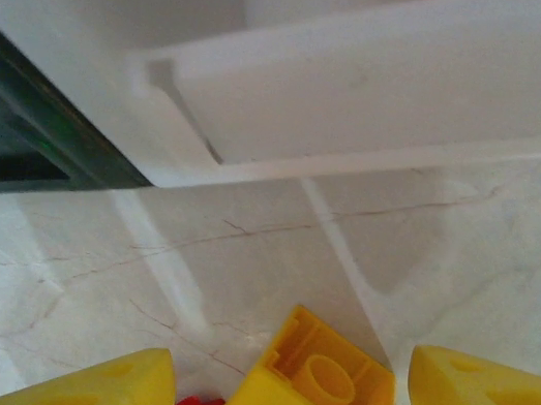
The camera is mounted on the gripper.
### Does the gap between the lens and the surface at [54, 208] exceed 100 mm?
Yes

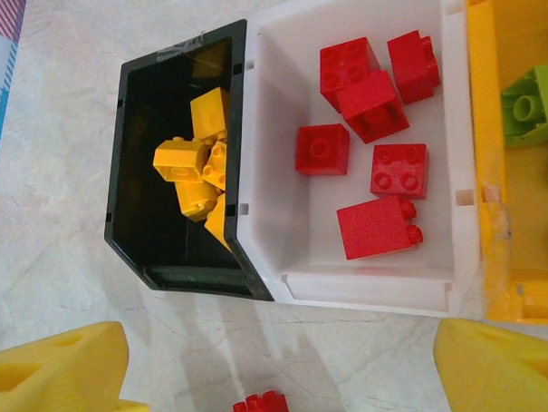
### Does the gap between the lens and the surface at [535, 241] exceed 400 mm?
No

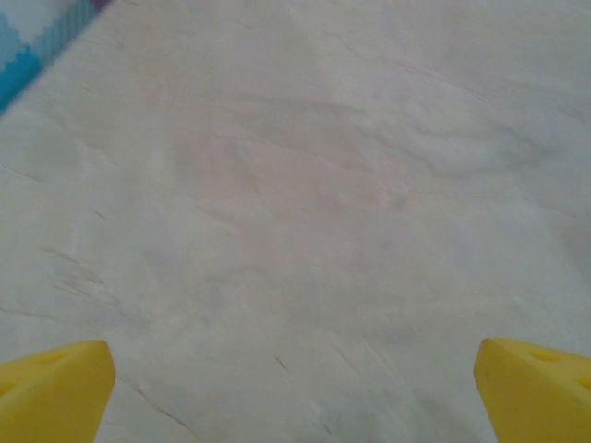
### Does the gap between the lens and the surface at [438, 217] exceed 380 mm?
No

